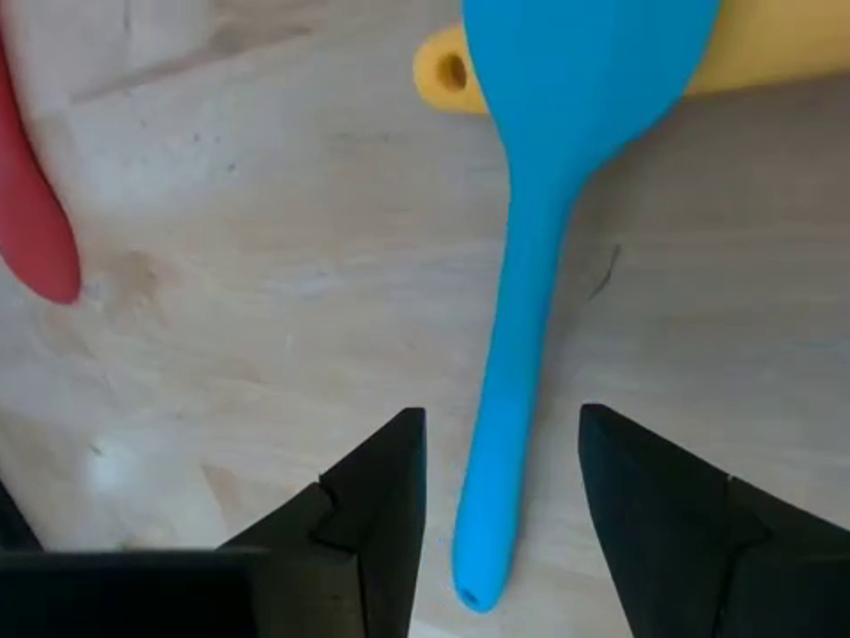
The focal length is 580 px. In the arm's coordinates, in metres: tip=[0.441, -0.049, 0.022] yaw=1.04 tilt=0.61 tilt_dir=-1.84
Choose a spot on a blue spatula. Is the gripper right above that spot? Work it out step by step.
Blue spatula: pixel (516, 319)
Where the gripper would land: (518, 404)
Error right in the image ≈ 0.000 m
Error up in the image ≈ 0.021 m
Image right, in the arm's axes = (cos(yaw), sin(yaw)) = (cos(1.04), sin(1.04)) = (0.506, 0.862)
Image up, in the arm's axes = (-sin(yaw), cos(yaw)) = (-0.862, 0.506)
Move = error right × image right + error up × image up = 0.000 × (0.506, 0.862) + 0.021 × (-0.862, 0.506) = (-0.018, 0.011) m
Goal = tip + move = (0.441, -0.049) + (-0.018, 0.011) = (0.423, -0.038) m
Length of the move = √((-0.018)² + 0.011²) = 0.021 m
Lined up (within 0.02 m)? 0.021 ≥ 0.02, so no
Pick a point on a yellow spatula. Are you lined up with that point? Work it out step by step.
Yellow spatula: pixel (831, 45)
Where the gripper would land: (518, 404)
Error right in the image ≈ 0.036 m
Error up in the image ≈ 0.067 m
Image right, in the arm's axes = (cos(yaw), sin(yaw)) = (cos(1.04), sin(1.04)) = (0.506, 0.862)
Image up, in the arm's axes = (-sin(yaw), cos(yaw)) = (-0.862, 0.506)
Move = error right × image right + error up × image up = 0.036 × (0.506, 0.862) + 0.067 × (-0.862, 0.506) = (-0.040, 0.065) m
Goal = tip + move = (0.441, -0.049) + (-0.040, 0.065) = (0.401, 0.016) m
Length of the move = √((-0.040)² + 0.065²) = 0.076 m
Lined up (within 0.02 m)? 0.076 ≥ 0.02, so no
